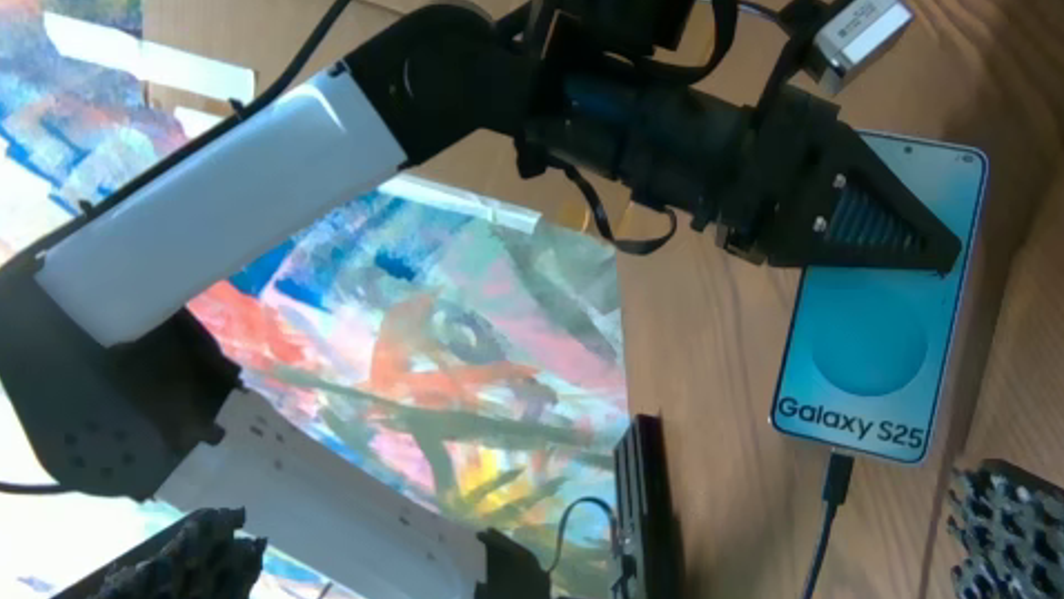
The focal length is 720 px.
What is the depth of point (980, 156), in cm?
31.6
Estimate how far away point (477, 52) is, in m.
0.31
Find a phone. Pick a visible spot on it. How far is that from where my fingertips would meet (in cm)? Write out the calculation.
Where the fingertips would meet: pixel (572, 542), depth: about 9.5 cm
Phone: pixel (875, 315), depth: about 32.0 cm
Ahead = object depth - fingertip depth = 32.0 - 9.5 = 22.5 cm
Right of the fingertips: about 13.4 cm
Down from the fingertips: about -1.8 cm
Distance = sqrt(ahead^2 + right^2 + down^2) = sqrt(22.5^2 + 13.4^2 + (-1.8)^2) = 26.2 cm
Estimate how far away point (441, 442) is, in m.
1.27
